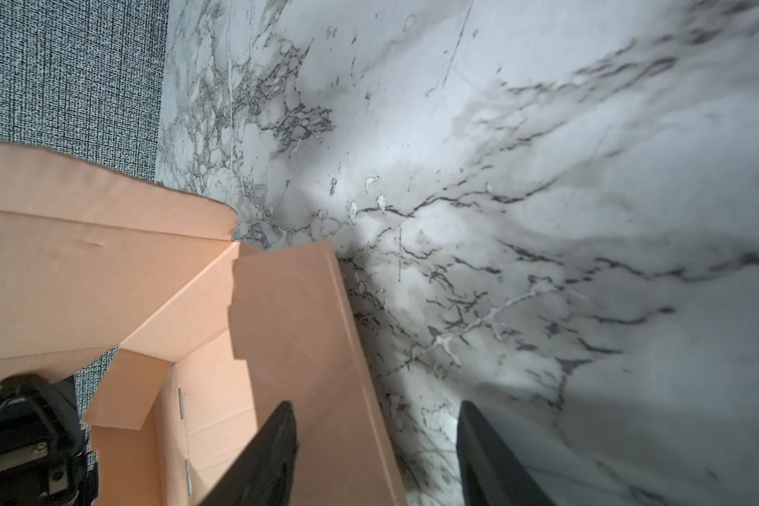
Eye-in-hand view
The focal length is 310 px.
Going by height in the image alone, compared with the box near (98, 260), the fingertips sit lower.
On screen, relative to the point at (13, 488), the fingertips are higher.
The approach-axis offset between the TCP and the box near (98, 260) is 46mm.
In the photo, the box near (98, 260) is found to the left of the gripper.
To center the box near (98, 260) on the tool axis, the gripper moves 116mm left and 28mm up.
